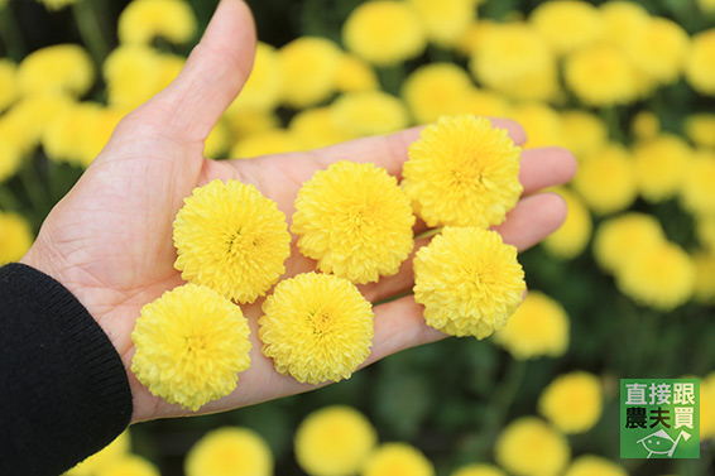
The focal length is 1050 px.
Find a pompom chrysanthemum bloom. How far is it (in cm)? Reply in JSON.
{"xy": [191, 346], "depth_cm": 37.6}
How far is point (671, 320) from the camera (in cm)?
55.9
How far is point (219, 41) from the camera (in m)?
0.439
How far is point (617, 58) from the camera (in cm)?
52.5
